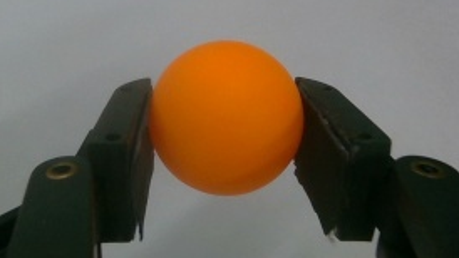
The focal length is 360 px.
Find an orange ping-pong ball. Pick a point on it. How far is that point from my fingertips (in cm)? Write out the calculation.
Where the fingertips would meet: pixel (219, 109), depth ≈ 11.4 cm
Orange ping-pong ball: pixel (225, 123), depth ≈ 7.0 cm
Ahead = object depth - fingertip depth = 7.0 - 11.4 = -4.4 cm
Right of the fingertips ≈ -0.2 cm
Down from the fingertips ≈ 0.0 cm
Distance = √(ahead² + right² + down²) = √((-4.4)² + (-0.2)² + 0.0²) = 4.4 cm
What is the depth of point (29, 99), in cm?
20.5
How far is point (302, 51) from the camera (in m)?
0.26
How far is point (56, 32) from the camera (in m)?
0.23
